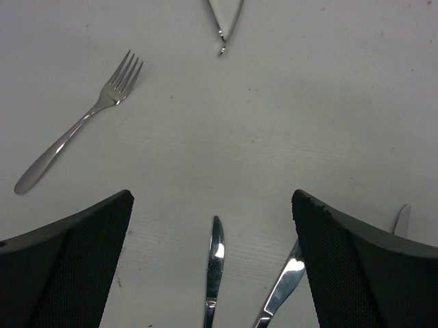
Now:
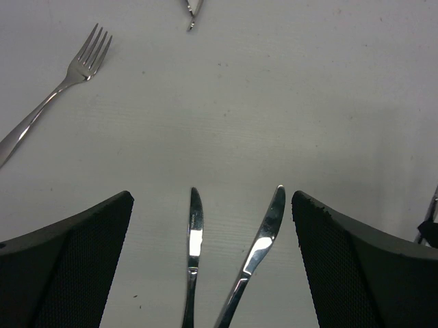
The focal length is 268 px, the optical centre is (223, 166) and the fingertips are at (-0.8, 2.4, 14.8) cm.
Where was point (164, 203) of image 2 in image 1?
[186, 231]
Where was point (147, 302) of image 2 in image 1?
out of view
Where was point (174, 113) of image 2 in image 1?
[200, 138]
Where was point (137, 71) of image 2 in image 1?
[165, 95]
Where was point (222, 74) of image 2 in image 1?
[252, 100]
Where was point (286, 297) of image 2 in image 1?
out of view
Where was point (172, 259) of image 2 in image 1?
[191, 290]
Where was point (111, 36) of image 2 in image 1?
[142, 62]
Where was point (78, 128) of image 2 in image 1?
[106, 150]
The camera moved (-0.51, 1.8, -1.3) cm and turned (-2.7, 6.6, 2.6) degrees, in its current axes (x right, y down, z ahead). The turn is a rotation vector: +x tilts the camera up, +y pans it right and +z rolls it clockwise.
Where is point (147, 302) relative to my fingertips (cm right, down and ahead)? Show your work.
In image 1: out of view, so can't triangulate
Estimated depth ≈ 29.3 cm
Right of the camera ≈ -8.4 cm
Down from the camera ≈ 15.1 cm
Offset = (right, down, depth) - fingertips = (-8.4, 15.1, 29.3) - (-0.8, 2.4, 14.8) = (-7.6, 12.7, 14.5) cm
If I closed now, would that point be between the fingertips? no
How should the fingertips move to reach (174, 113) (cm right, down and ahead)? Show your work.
In image 1: (200, 138)
Lens distortion: small, but the parallax is too slight for a reliable depth
Estimated depth ≈ 30.0 cm
Right of the camera = (x - centre x) · depth / focal length = (174 - 223) · 30.0 / 268 = -5.5 cm
Down from the camera = (y - centre y) · depth / focal length = (113 - 166) · 30.0 / 268 = -5.9 cm
Offset = (right, down, depth) - fingertips = (-5.5, -5.9, 30.0) - (-0.8, 2.4, 14.8) = (-4.7, -8.3, 15.2) cm
If I closed now, would that point be between the fingertips? no
